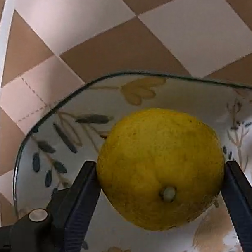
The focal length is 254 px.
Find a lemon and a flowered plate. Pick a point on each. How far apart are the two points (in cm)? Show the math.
Lemon: at (160, 169), depth ≈ 9.3 cm
Flowered plate: at (57, 132), depth ≈ 12.1 cm
Gap in the image plane ≈ 5.3 cm
Depth gap = 12.1 - 9.3 = 2.8 cm
Distance = √(gap in the image plane² + depth gap²) = √(5.3² + 2.8²) = 6.0 cm
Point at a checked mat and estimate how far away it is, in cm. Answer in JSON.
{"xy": [115, 16], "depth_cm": 14.1}
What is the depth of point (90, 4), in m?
0.138
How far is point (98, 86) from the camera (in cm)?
11.8
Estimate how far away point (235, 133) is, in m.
0.149
